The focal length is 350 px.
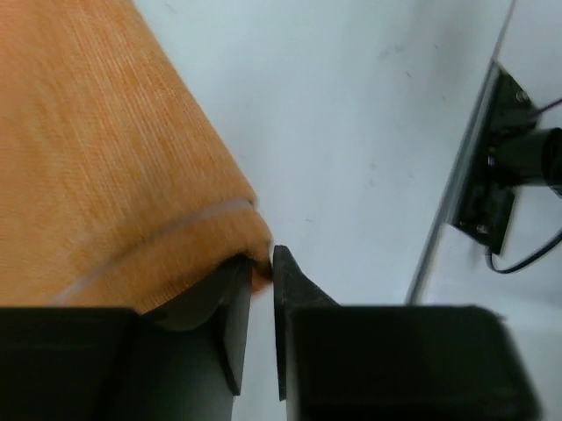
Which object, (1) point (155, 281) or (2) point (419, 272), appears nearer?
(1) point (155, 281)

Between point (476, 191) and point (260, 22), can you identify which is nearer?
point (260, 22)

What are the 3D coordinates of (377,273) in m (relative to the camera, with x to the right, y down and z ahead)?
(0.099, 0.057, 0.332)

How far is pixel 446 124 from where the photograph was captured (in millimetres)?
365

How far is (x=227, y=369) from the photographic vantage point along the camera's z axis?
0.276 ft

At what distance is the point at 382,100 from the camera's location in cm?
31.8

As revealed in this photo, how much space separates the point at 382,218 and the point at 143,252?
244mm

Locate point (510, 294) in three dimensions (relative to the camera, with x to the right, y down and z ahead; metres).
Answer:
(0.312, 0.106, 0.451)

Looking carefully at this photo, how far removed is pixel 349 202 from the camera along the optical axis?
1.011ft

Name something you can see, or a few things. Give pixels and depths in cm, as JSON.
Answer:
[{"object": "placemat", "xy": [105, 175], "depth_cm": 16.2}]

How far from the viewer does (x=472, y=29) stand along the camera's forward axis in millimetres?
372

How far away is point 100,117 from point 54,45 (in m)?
0.046

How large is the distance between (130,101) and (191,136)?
0.034 metres

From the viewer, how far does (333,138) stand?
0.966 feet

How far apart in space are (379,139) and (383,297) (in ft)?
0.503

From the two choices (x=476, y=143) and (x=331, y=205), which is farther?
(x=476, y=143)

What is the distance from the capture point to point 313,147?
0.286m

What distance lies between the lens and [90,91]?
0.167m
